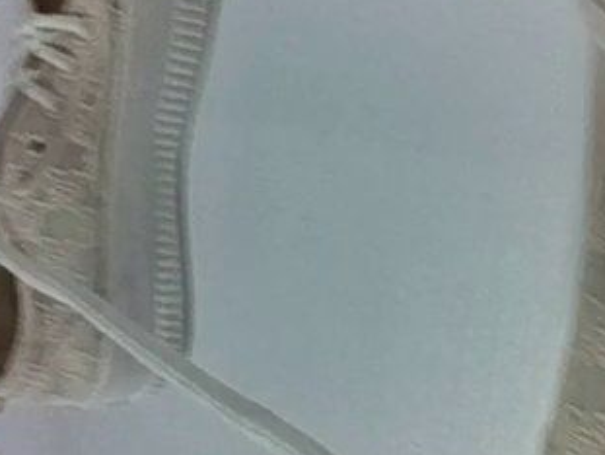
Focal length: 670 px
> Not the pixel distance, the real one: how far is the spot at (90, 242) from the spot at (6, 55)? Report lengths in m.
0.19m
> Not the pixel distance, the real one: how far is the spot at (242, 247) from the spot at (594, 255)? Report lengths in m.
0.16m
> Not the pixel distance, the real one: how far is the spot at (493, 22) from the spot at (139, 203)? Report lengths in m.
0.15m
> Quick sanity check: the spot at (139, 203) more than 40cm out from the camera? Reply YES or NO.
NO
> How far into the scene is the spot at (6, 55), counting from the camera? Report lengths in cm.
36cm
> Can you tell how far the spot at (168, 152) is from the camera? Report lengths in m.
0.27m
